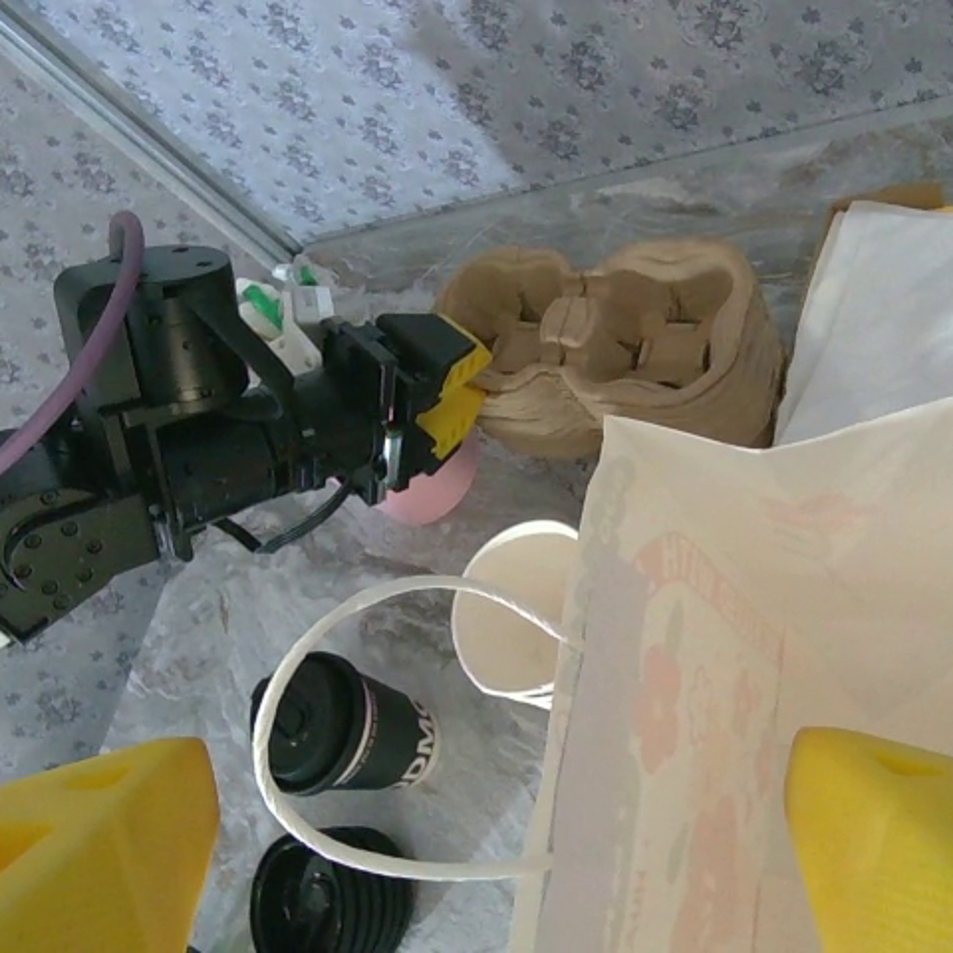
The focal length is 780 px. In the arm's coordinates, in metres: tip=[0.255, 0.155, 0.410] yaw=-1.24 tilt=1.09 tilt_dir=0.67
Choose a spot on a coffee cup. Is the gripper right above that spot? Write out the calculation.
Coffee cup: at (346, 733)
Where the gripper would land: (930, 897)
Gap right in the picture: about -0.283 m
Gap up in the picture: about 0.096 m
Picture right, in the arm's axes = (cos(yaw), sin(yaw)) = (cos(-1.24), sin(-1.24)) = (0.325, -0.946)
Picture up, in the arm's axes = (-sin(yaw), cos(yaw)) = (0.946, 0.325)
Move = gap right * picture right + gap up * picture up = -0.283 * (0.325, -0.946) + 0.096 * (0.946, 0.325) = (-0.001, 0.299) m
Target = tip + move = (0.255, 0.155) + (-0.001, 0.299) = (0.254, 0.454) m
Length of the move = sqrt((-0.001)^2 + 0.299^2) = 0.299 m
Lined up (within 0.02 m)? 0.299 >= 0.02, so no
